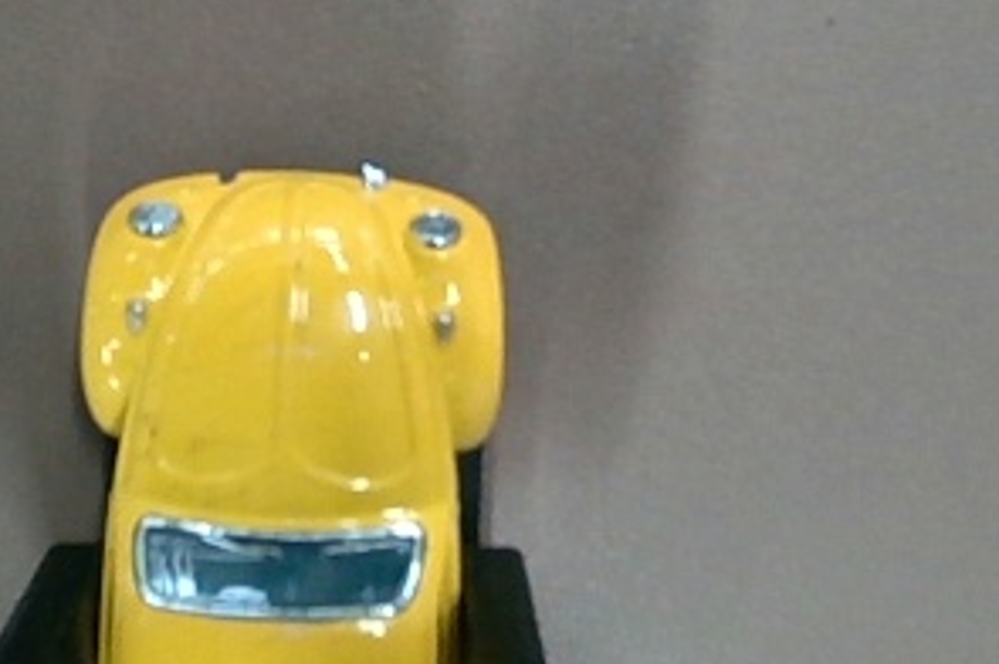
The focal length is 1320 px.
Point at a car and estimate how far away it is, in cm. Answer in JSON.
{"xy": [286, 584], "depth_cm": 12.9}
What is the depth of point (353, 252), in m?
0.14
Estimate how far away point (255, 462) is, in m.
0.13
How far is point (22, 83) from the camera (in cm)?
15.7
